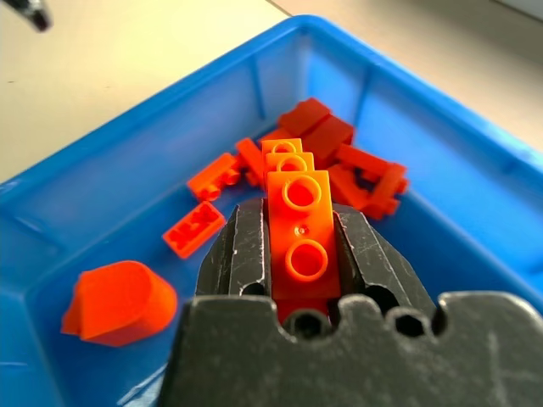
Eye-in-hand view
**Question:** How far away does the orange brick @ 298,233 sit from the point where this was shot (millimetres)? Tell me briefly.
**Answer:** 87 mm from the camera.

**Question:** please estimate depth for the point at 26,275
Give it in millimetres. Answer in a sentence.
**Answer:** I'd say 185 mm.

**Question:** What is the distance between the camera and the point at 455,219 (millimetres)? Tell me briefly.
**Answer:** Approximately 183 mm.

**Question:** The point at 72,325 or the point at 105,240: which one is nearer the camera? Answer in a sentence.
**Answer:** The point at 72,325 is closest.

**Question:** Estimate how far from the lens the point at 355,181 is. Give it in millimetres. Tell me briefly.
**Answer:** 196 mm, roughly.

**Question:** How far is the orange brick @ 298,233 located from the point at 428,225 (millimetres)? Tell me briefly.
**Answer:** Approximately 130 mm.

